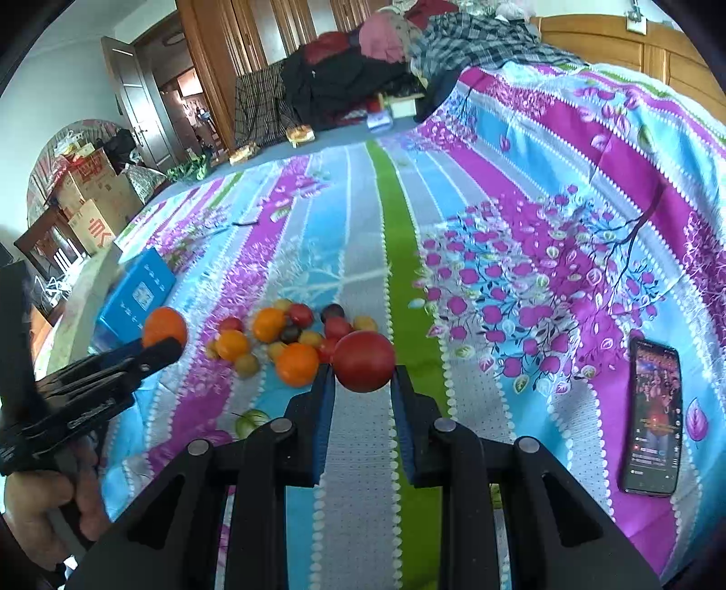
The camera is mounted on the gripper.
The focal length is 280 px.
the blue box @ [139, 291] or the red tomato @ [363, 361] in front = The red tomato.
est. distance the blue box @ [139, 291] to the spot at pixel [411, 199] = 479 millimetres.
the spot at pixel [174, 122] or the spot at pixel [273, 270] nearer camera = The spot at pixel [273, 270].
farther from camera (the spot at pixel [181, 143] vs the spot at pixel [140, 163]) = The spot at pixel [181, 143].
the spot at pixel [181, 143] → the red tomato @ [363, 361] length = 3305 millimetres.
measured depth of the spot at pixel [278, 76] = 1287 millimetres.
